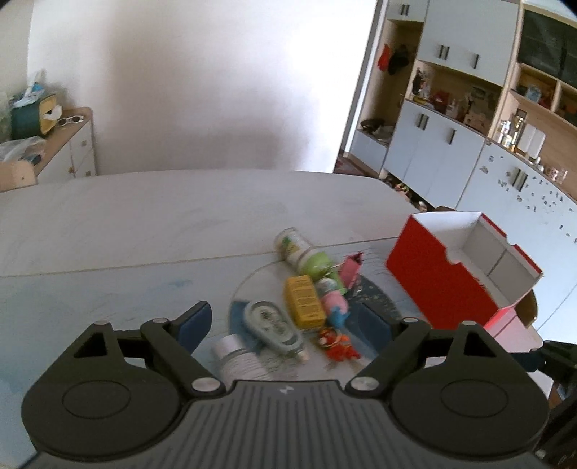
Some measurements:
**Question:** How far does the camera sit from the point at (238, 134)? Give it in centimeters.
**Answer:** roughly 118.9 centimeters

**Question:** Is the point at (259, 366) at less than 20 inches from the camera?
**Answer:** yes

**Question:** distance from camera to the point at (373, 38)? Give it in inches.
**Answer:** roughly 88.8 inches

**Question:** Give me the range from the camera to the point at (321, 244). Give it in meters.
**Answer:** roughly 0.460 meters

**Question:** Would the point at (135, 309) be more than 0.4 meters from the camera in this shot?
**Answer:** no

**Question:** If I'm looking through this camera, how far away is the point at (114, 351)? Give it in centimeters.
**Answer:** roughly 6.5 centimeters

